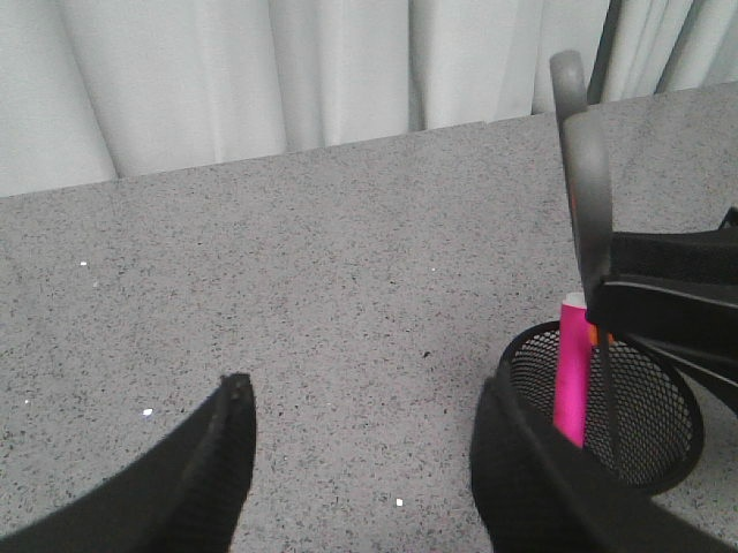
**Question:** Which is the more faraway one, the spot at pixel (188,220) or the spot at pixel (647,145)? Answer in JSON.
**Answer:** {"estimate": "spot at pixel (647,145)"}

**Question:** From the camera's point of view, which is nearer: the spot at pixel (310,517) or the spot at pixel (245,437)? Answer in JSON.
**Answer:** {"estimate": "spot at pixel (245,437)"}

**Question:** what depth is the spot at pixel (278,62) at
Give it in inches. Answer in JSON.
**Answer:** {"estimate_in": 20.1}

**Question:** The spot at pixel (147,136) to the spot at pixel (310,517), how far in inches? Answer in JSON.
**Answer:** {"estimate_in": 14.6}

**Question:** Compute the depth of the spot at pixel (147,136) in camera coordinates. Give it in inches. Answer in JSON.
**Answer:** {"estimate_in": 20.5}

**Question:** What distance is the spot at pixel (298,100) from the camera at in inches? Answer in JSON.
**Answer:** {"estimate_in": 21.6}

